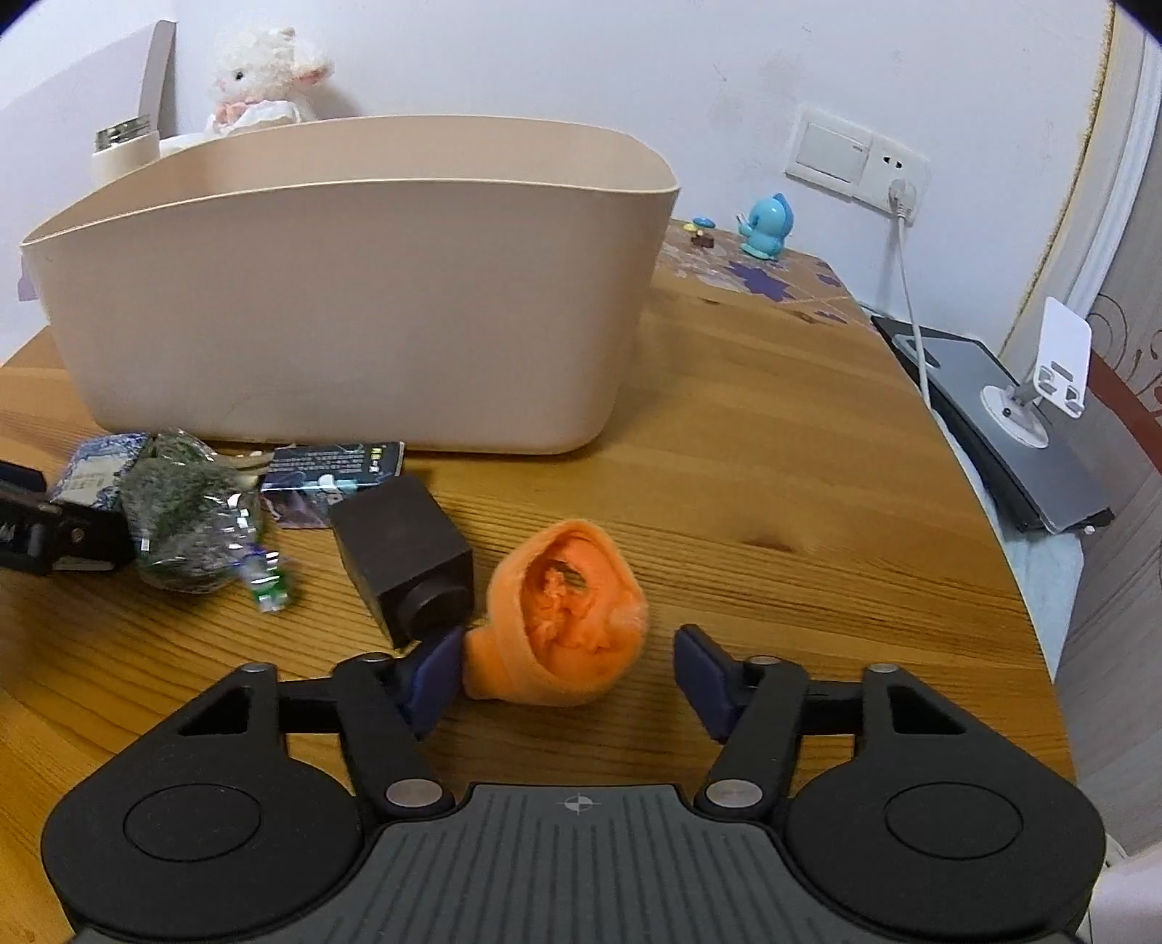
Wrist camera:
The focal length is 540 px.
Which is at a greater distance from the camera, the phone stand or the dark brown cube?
the phone stand
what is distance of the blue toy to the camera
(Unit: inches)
18.5 inches
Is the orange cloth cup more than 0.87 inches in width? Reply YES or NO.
YES
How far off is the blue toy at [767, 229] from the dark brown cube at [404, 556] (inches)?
19.5 inches
